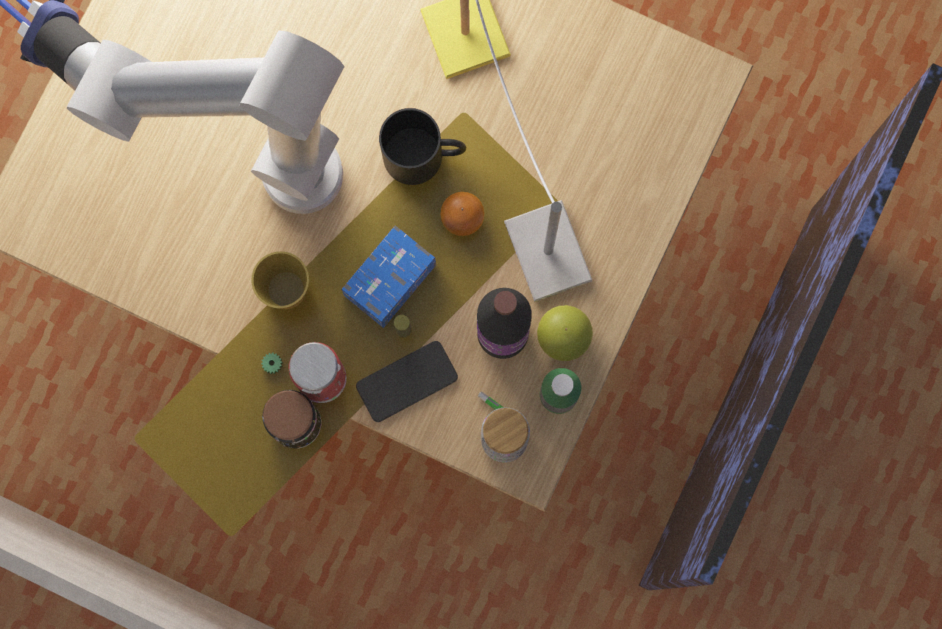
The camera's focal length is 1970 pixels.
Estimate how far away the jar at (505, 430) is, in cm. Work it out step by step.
Actual size: about 7.8 cm
Endpoints: (505, 407), (505, 462)
Size in the image = 462 - 407 = 55 px
Distance = focal length * actual size / size in the image = 1970 * 7.8 / 55 = 279.4 cm
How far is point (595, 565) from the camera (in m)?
3.525
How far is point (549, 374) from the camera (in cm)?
279.5
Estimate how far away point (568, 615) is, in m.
3.512
